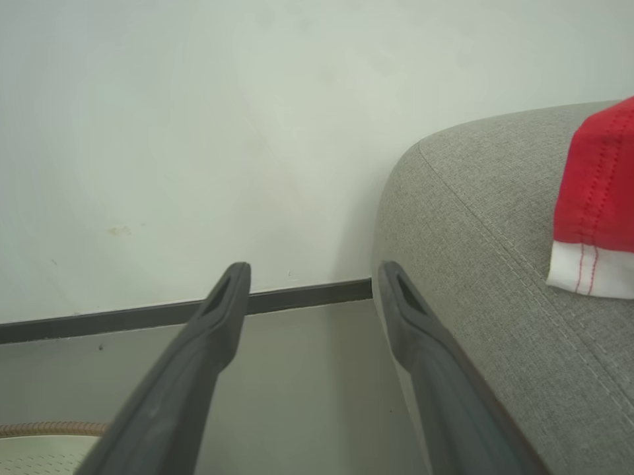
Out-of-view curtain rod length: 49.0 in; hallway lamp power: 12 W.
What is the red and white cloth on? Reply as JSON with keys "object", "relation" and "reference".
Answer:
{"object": "red and white cloth", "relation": "on", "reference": "grey upholstered furniture"}
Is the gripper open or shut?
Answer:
open
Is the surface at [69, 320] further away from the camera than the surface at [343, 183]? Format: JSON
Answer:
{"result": true}
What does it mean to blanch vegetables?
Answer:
Boil briefly, then cool in ice water
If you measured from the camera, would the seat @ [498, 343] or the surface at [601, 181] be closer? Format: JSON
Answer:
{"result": "surface at [601, 181]"}
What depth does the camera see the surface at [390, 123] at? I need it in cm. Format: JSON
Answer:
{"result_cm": 38.7}
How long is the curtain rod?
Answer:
49.0 in
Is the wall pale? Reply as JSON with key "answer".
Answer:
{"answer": "yes"}
